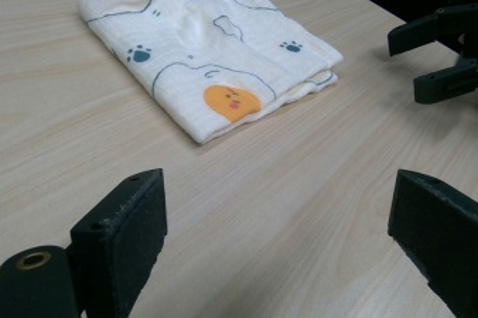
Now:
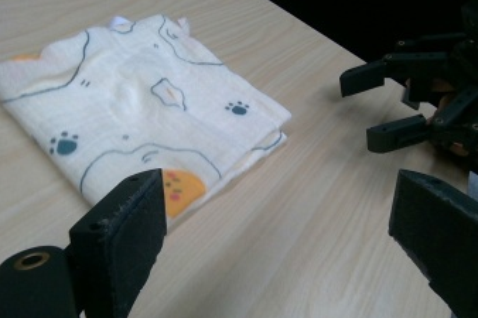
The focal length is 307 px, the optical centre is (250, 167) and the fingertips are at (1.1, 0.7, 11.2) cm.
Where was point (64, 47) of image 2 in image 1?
out of view
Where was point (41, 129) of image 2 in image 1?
[120, 42]
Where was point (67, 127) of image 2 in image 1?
[141, 42]
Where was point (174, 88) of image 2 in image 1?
[233, 25]
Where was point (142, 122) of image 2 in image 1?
[204, 48]
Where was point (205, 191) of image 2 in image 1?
[261, 108]
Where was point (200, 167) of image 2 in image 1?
[257, 87]
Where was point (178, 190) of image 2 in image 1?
[237, 101]
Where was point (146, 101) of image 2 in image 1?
[209, 31]
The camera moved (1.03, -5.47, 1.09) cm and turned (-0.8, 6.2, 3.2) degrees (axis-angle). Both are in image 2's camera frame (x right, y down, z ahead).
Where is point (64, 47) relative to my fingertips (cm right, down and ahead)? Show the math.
In image 1: out of view, so can't triangulate
Estimated depth ≈ 19.5 cm
Right of the camera = (x − centre x) × depth ÷ focal length = (64 − 250) × 19.5 ÷ 307 = -11.8 cm
Down from the camera = (y − centre y) × depth ÷ focal length = (47 − 167) × 19.5 ÷ 307 = -7.6 cm
Offset = (right, down, depth) − fingertips = (-11.8, -7.6, 19.5) − (1.1, 0.7, 11.2) = (-12.9, -8.3, 8.3) cm
Between the fingers? no
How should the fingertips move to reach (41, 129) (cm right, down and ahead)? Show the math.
In image 1: (120, 42)
Lens distortion: small
Corrected for the turn = (120, 42) rotated by (0.8, -6.2, -3.2) degrees = (70, 39)
Parallax in y = 39 − 129 = -90 px
Pixels from centre = 39 − 167 = -128 px
Depth = (focal length × move down − pixels from centre × move ahead) ÷ parallax = (307 × (-5.47) − (-128) × 1.09) ÷ (-90) = (-1679.29 − (-139.52)) ÷ (-90) = -1539.77 ÷ (-90) = 17.1 cm
Right of the camera = (x − centre x) × depth ÷ focal length = (41 − 250) × 17.1 ÷ 307 = -11.6 cm
Down from the camera = (y − centre y) × depth ÷ focal length = (129 − 167) × 17.1 ÷ 307 = -2.1 cm
Offset = (right, down, depth) − fingertips = (-11.6, -2.1, 17.1) − (1.1, 0.7, 11.2) = (-12.7, -2.8, 5.9) cm
Between the fingers? no
